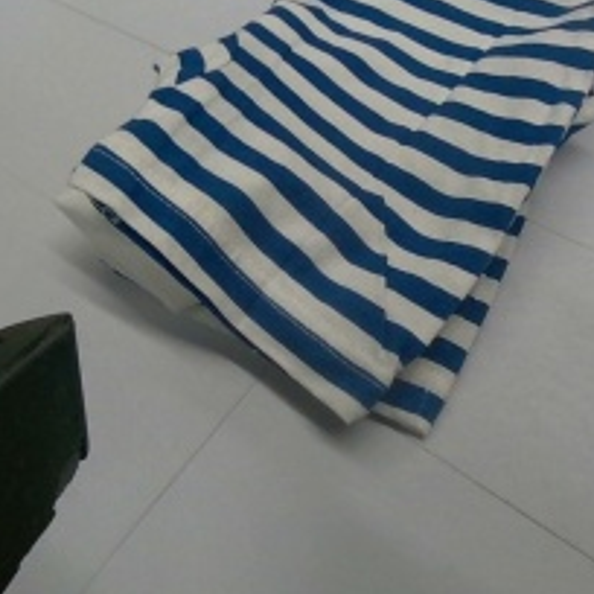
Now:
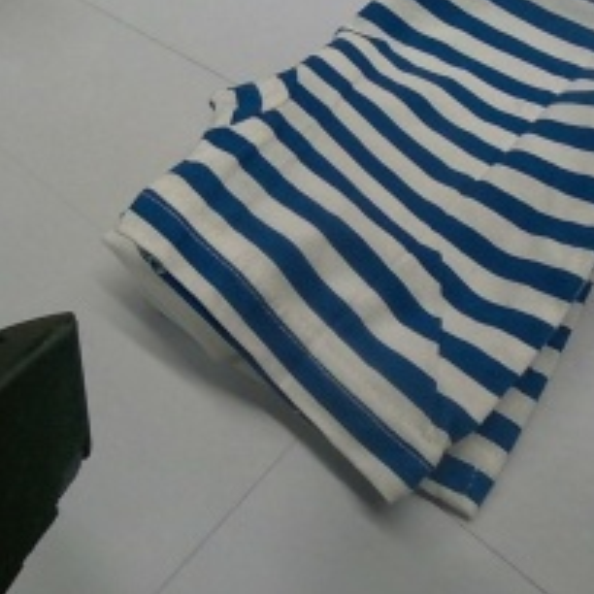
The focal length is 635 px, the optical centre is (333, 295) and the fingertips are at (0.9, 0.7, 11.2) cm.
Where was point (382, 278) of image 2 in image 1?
[329, 221]
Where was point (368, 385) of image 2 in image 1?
[321, 318]
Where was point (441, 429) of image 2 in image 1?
[391, 353]
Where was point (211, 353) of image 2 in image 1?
[169, 306]
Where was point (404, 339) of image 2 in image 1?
[352, 275]
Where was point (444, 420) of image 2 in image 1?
[394, 345]
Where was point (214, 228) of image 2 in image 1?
[165, 179]
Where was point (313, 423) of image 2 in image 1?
[271, 359]
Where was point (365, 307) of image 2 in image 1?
[314, 248]
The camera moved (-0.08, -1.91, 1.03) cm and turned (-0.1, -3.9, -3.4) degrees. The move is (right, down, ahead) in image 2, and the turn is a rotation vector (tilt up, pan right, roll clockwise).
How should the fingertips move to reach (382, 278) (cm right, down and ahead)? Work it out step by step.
Match in image 1: (329, 221)
Lens distortion: small
Without the rotation = (329, 221) rotated by (0.1, 3.9, 3.4) degrees = (377, 221)
Parallax in y = 221 - 278 = -57 px
Pixels from centre = 221 - 295 = -74 px
Depth = (focal length * move down - pixels from centre * move ahead) / parallax = (635 * (-1.91) - (-74) * 1.03) / (-57) = (-1212.85 - (-76.22)) / (-57) = -1136.63 / (-57) = 19.9 cm
Right of the camera = (x - centre x) * depth / focal length = (382 - 333) * 19.9 / 635 = 1.5 cm
Down from the camera = (y - centre y) * depth / focal length = (278 - 295) * 19.9 / 635 = -0.5 cm
From the fingertips = (right, down, depth) - fingertips = (1.5, -0.5, 19.9) - (0.9, 0.7, 11.2) = (0.6, -1.2, 8.7) cm
Would the fingertips close on that exact spot? no
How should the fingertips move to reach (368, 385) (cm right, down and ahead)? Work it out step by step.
Match in image 1: (321, 318)
Lens distortion: small
Without the rotation = (321, 318) rotated by (0.1, 3.9, 3.4) degrees = (363, 317)
Parallax in y = 317 - 385 = -68 px
Pixels from centre = 317 - 295 = 22 px
Depth = (focal length * move down - pixels from centre * move ahead) / parallax = (635 * (-1.91) - 22 * 1.03) / (-68) = (-1212.85 - 22.66) / (-68) = -1235.51 / (-68) = 18.2 cm
Right of the camera = (x - centre x) * depth / focal length = (368 - 333) * 18.2 / 635 = 1.0 cm
Down from the camera = (y - centre y) * depth / focal length = (385 - 295) * 18.2 / 635 = 2.6 cm
From the fingertips = (right, down, depth) - fingertips = (1.0, 2.6, 18.2) - (0.9, 0.7, 11.2) = (0.1, 1.9, 7.0) cm
Would the fingertips close on that exact spot? no
